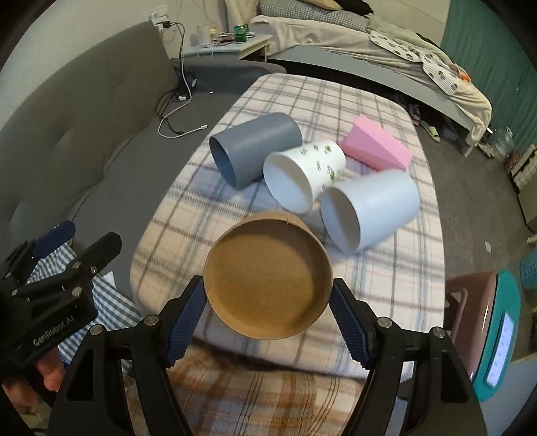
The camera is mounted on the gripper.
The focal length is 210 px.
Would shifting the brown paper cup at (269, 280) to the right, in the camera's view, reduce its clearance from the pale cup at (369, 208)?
yes

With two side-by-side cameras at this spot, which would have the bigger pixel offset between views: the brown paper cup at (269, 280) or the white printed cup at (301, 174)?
the brown paper cup

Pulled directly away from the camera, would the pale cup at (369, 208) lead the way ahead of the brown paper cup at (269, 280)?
yes

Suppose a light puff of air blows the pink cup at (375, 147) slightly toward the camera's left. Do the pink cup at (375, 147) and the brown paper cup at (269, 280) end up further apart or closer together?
closer together

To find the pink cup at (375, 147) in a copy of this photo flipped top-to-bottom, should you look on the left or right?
right

